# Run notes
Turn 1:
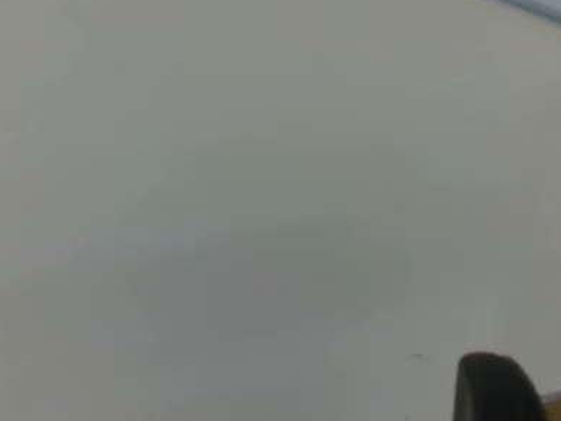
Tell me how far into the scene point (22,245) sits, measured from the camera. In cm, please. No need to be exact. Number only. 52
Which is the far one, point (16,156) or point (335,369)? point (16,156)
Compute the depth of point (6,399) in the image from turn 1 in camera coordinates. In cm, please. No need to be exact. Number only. 48
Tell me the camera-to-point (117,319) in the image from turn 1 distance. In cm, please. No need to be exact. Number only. 49
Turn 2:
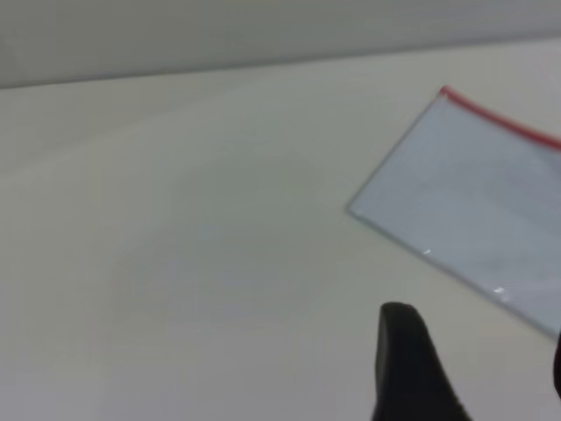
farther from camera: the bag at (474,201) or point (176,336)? bag at (474,201)
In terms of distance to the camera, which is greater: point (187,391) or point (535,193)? point (535,193)
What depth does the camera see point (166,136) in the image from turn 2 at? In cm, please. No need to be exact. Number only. 66
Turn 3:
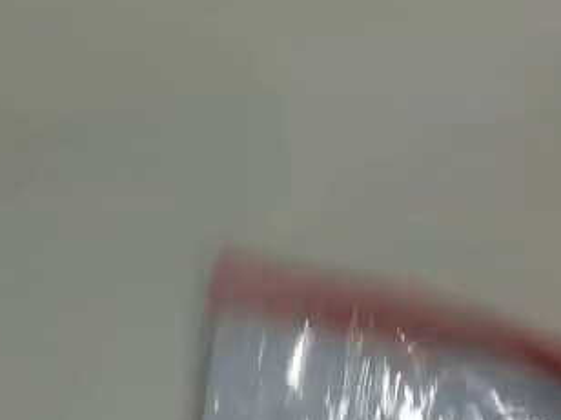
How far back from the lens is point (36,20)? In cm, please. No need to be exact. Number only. 49
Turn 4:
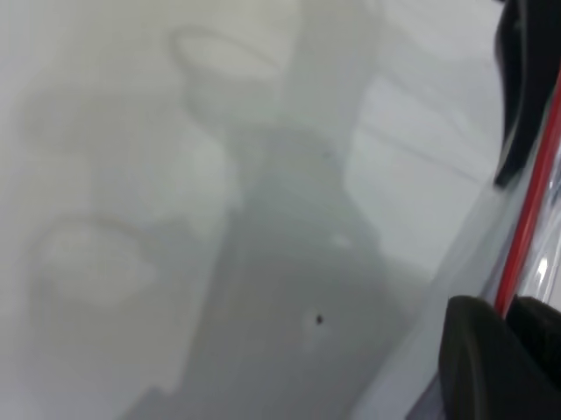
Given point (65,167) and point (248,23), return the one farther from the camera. point (248,23)
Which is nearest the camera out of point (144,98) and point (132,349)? point (132,349)
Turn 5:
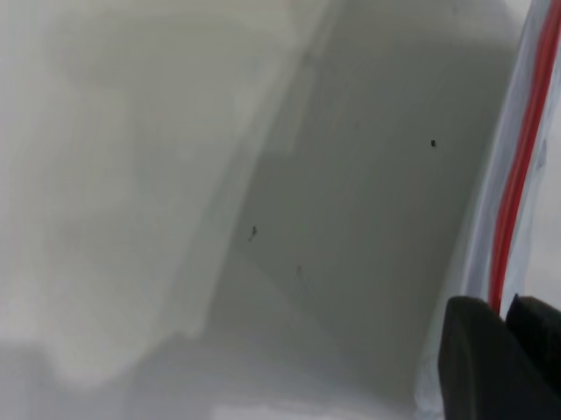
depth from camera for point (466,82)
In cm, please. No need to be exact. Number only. 36
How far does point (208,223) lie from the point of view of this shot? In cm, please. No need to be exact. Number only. 24
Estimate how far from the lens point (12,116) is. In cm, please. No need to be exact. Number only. 21
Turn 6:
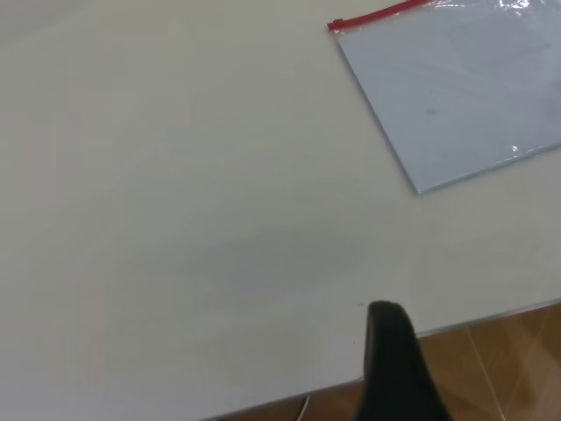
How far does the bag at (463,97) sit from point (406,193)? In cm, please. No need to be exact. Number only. 13
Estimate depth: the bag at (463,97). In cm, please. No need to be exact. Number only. 56
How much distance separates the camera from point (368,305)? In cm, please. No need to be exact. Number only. 47
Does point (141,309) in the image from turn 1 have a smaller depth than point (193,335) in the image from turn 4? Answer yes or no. no
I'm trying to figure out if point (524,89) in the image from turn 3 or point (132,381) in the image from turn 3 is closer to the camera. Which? point (132,381) in the image from turn 3
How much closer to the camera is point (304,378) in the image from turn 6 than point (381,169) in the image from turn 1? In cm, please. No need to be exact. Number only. 7
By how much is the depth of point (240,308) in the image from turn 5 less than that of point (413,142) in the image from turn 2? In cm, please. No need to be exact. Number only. 42
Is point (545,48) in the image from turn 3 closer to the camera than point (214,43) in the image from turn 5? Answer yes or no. no
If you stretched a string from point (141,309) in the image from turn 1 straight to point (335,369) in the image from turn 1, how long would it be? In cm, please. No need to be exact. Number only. 11
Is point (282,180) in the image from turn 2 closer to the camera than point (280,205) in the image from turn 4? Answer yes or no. no
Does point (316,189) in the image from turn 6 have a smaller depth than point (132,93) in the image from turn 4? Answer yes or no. no
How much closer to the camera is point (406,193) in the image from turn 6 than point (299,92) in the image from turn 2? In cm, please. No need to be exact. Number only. 18
